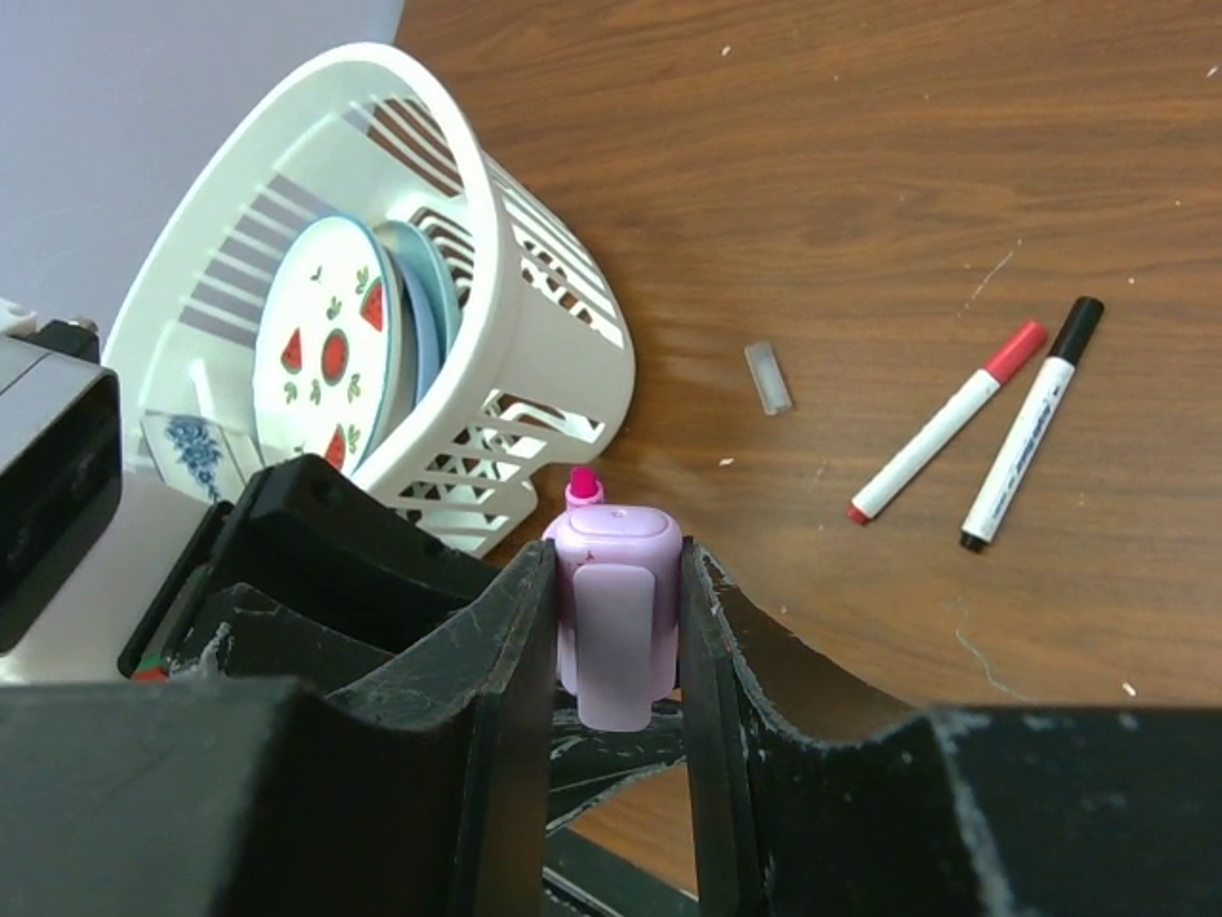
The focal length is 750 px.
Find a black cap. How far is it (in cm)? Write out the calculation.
Location: (1072, 342)
Opposite edges: (1062, 358), (1093, 298)
Apparent size = √((1093 - 1062)² + (358 - 298)²) = 68 px
Real size ≈ 2.9 cm
Distance from the camera = focal length × real size / apparent size = 750 × 2.9 / 68 = 32.0 cm
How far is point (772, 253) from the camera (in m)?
0.434
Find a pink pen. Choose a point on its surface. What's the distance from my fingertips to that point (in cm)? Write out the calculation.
Where the fingertips would meet: pixel (619, 560), depth ≈ 14.9 cm
Pink pen: pixel (617, 553), depth ≈ 13.5 cm
Ahead = object depth - fingertip depth = 13.5 - 14.9 = -1.4 cm
Right of the fingertips ≈ 0.0 cm
Down from the fingertips ≈ -0.3 cm
Total distance = √(ahead² + right² + down²) = √((-1.4)² + 0.0² + (-0.3)²) = 1.4 cm
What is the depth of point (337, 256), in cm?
52.6
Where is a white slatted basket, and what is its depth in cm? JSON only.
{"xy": [358, 134], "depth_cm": 50.7}
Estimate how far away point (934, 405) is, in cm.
36.5
